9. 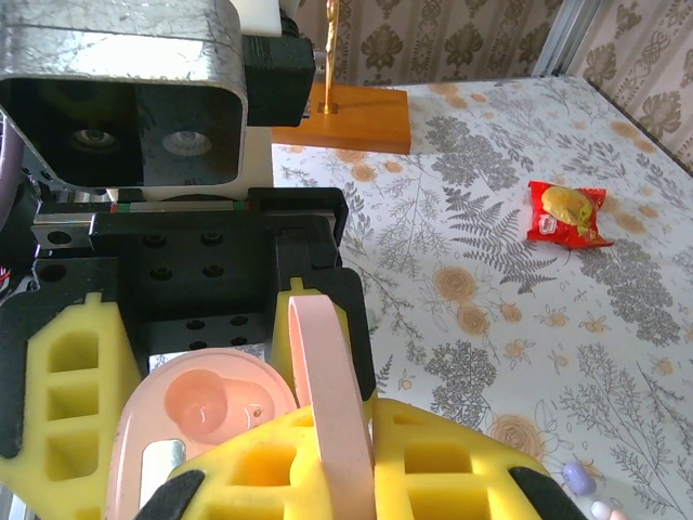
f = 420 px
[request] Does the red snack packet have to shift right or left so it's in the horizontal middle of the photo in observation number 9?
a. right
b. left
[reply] b.
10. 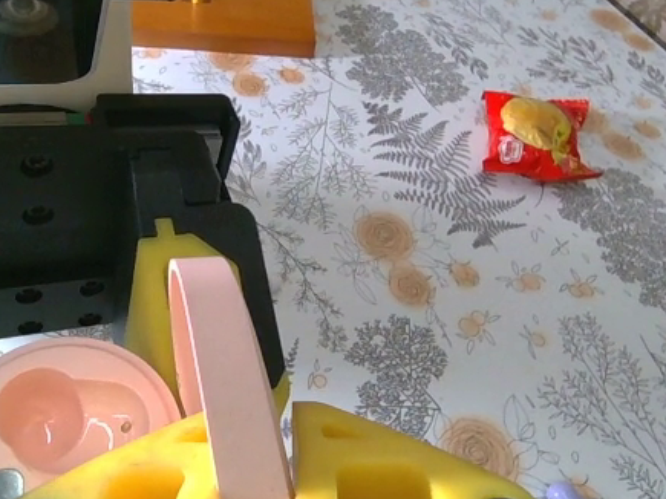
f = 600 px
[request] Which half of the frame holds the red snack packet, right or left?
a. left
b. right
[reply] b.
